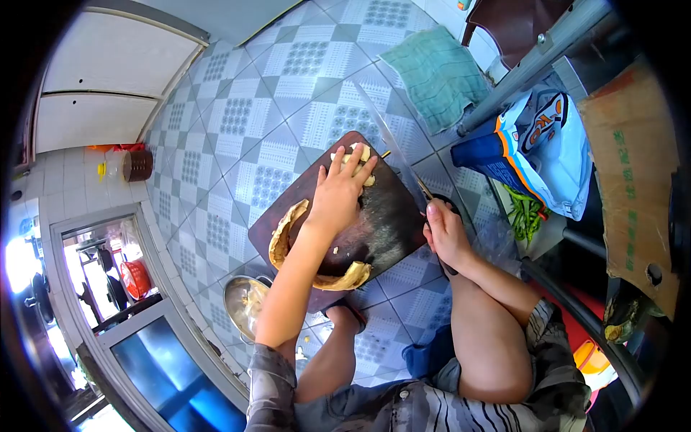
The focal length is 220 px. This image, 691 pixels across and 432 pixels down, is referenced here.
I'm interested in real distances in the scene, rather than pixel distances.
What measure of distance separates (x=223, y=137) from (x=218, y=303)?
0.702 metres

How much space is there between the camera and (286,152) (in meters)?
0.613

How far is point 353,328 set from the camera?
589 millimetres

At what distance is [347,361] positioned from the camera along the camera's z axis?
16.30 inches

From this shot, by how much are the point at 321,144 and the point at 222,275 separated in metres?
0.647

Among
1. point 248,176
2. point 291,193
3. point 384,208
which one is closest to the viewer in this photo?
point 384,208

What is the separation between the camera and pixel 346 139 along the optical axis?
402mm

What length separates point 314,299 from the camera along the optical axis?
49.1 cm

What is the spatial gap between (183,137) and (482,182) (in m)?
1.120

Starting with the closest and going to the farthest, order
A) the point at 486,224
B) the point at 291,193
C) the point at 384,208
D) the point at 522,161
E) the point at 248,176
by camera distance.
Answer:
the point at 522,161, the point at 384,208, the point at 291,193, the point at 486,224, the point at 248,176

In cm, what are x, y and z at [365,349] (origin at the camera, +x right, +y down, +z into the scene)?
(5.6, 44.5, 68.3)

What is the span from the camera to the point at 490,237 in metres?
0.501

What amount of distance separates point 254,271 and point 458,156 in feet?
2.405

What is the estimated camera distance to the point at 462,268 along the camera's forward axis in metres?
0.309

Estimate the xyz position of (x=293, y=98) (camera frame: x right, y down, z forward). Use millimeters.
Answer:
(-166, -369, 574)

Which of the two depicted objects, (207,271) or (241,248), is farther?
(207,271)

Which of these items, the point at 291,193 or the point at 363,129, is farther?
the point at 363,129

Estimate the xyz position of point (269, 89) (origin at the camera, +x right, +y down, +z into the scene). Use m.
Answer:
(-0.255, -0.424, 0.585)

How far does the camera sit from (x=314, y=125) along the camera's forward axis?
0.577 meters

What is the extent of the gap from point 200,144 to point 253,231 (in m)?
0.521

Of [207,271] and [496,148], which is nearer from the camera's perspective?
[496,148]

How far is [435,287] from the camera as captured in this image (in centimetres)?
58.6

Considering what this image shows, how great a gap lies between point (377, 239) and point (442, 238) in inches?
5.87
